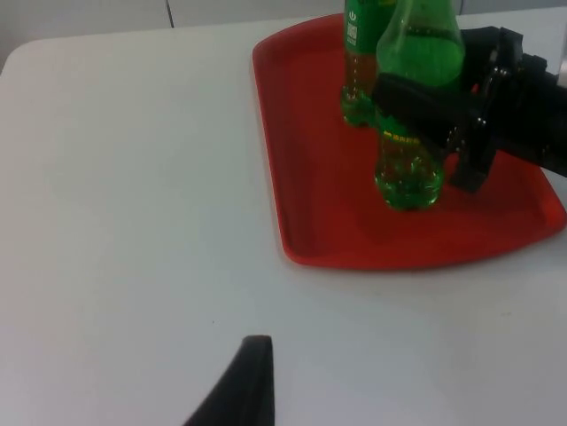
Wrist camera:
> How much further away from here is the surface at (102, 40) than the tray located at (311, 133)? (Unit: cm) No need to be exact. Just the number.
13
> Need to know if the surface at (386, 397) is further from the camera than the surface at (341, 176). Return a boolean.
false
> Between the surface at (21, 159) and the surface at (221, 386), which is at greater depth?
surface at (21, 159)
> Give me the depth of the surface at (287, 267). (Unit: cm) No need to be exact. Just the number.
47
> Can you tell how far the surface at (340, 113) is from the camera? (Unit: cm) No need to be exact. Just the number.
60
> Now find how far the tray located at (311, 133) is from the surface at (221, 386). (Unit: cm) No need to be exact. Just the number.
51
